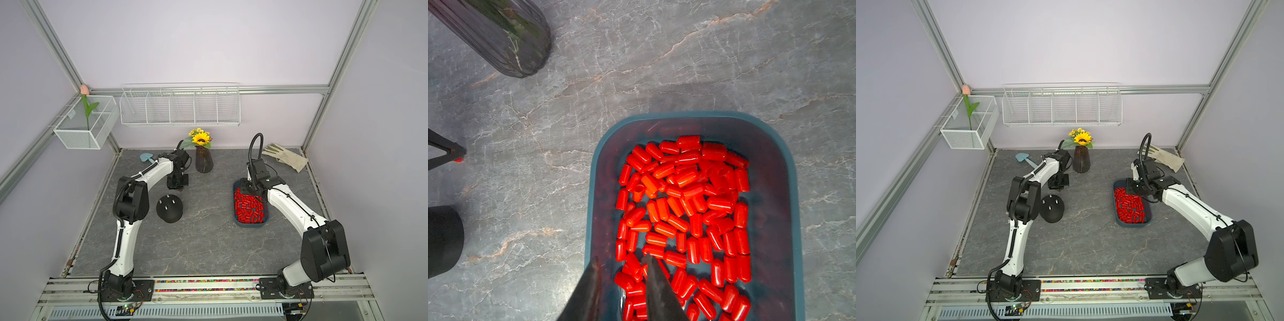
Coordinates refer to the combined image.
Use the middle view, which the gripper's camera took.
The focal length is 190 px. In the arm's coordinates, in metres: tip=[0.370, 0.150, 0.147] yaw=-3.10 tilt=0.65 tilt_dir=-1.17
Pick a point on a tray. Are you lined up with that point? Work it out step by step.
Tray: pixel (794, 202)
Going straight down, the gripper lands at: (650, 226)
Error right in the image ≈ 0.110 m
Error up in the image ≈ 0.030 m
Image right, in the arm's axes = (cos(yaw), sin(yaw)) = (cos(-3.10), sin(-3.10)) = (-0.999, -0.042)
Image up, in the arm's axes = (-sin(yaw), cos(yaw)) = (0.042, -0.999)
Move = error right × image right + error up × image up = 0.110 × (-0.999, -0.042) + 0.030 × (0.042, -0.999) = (-0.109, -0.035) m
Target = tip + move = (0.370, 0.150) + (-0.109, -0.035) = (0.261, 0.115) m
Distance to move = √((-0.109)² + (-0.035)²) = 0.114 m
Lined up (within 0.02 m)? 0.114 ≥ 0.02, so no
